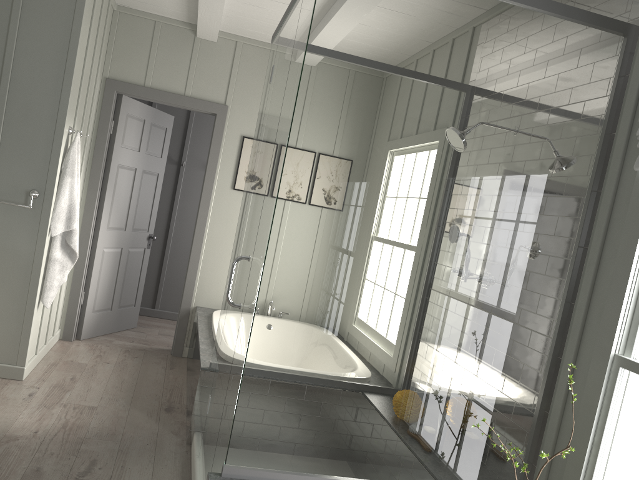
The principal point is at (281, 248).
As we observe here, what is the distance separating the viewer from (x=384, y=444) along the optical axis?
208 cm

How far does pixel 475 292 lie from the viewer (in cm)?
207

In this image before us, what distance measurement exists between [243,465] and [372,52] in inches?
60.4

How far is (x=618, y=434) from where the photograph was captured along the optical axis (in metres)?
1.82

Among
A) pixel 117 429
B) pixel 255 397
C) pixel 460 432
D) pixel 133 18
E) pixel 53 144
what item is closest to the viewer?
pixel 255 397

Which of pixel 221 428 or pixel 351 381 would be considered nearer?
pixel 351 381

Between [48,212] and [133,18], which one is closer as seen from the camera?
[48,212]

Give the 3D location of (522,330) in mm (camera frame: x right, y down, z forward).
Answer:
(930, 314, 2122)

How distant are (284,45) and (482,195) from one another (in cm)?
111

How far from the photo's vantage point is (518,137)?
6.68 ft

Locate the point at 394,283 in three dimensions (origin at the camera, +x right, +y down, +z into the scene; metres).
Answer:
(0.42, 0.13, 2.02)

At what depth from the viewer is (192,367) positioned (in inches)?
153

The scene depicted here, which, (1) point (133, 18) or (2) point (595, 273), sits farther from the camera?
(1) point (133, 18)

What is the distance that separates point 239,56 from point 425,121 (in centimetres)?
302

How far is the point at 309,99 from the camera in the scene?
189 centimetres

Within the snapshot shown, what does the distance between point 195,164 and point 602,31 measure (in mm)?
4445

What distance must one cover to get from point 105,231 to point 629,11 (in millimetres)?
3923

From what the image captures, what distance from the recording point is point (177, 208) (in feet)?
19.6

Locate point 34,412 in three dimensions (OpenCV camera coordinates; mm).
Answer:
(-1435, 951, 3211)

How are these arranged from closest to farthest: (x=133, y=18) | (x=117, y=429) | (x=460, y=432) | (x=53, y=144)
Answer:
(x=460, y=432)
(x=117, y=429)
(x=53, y=144)
(x=133, y=18)

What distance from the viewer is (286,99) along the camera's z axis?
2.11 m

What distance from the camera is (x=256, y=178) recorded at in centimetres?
261

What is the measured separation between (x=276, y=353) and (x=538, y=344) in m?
1.03
